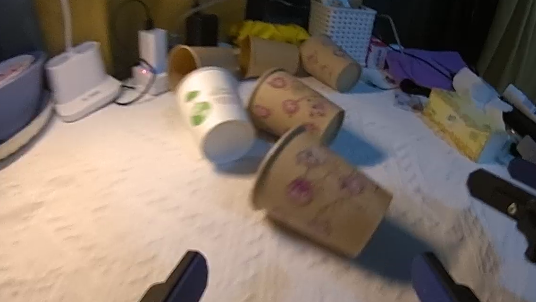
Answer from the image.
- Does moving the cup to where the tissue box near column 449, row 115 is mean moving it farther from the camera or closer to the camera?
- farther
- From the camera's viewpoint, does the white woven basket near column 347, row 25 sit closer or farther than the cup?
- farther
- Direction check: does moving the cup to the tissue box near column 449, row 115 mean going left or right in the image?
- right
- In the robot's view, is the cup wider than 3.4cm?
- yes
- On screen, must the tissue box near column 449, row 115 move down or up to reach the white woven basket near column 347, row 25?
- up
